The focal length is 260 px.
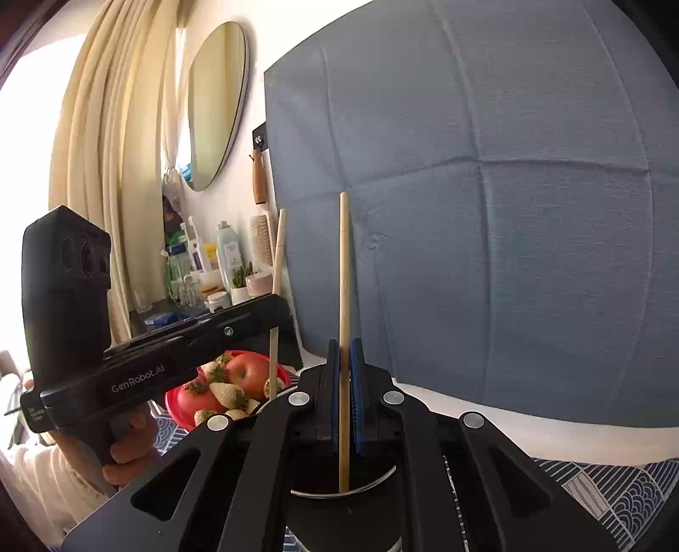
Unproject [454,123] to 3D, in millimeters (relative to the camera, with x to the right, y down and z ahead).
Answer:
(127, -175, 228)

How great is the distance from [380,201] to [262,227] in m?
0.264

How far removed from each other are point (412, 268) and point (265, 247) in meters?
0.306

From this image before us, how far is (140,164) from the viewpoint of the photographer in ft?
2.328

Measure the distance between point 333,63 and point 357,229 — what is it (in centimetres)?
27.6

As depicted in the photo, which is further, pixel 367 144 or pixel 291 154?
pixel 291 154

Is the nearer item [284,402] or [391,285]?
[284,402]

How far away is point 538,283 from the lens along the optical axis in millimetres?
214

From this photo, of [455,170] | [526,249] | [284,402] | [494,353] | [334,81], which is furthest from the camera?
[334,81]

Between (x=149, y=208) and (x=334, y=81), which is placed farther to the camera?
(x=149, y=208)

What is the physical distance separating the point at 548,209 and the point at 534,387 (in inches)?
8.30

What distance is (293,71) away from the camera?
0.358 metres

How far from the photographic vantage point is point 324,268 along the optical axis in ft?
1.436

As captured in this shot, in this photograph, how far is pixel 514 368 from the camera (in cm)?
25.3

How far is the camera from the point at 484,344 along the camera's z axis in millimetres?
276

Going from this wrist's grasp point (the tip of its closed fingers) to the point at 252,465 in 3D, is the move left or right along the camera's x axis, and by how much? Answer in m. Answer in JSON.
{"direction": "left", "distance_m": 0.023}

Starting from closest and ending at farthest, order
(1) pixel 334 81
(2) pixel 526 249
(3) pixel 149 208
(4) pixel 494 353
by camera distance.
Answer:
1. (2) pixel 526 249
2. (4) pixel 494 353
3. (1) pixel 334 81
4. (3) pixel 149 208

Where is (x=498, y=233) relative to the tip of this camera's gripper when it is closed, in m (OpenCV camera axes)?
(0.165, -0.087, 0.104)

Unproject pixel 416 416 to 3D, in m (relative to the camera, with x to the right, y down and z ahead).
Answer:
(0.023, 0.041, 0.069)

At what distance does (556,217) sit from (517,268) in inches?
2.80

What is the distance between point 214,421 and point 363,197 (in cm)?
32.7

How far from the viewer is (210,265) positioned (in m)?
0.682

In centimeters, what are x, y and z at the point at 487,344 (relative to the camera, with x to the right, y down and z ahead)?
(17.9, 7.5, 27.3)

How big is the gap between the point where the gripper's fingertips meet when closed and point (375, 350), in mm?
294

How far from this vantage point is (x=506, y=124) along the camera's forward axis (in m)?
0.190

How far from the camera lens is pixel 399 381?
15.42 inches

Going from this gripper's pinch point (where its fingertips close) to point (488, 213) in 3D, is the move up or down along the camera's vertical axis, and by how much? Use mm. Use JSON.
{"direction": "up", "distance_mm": 108}
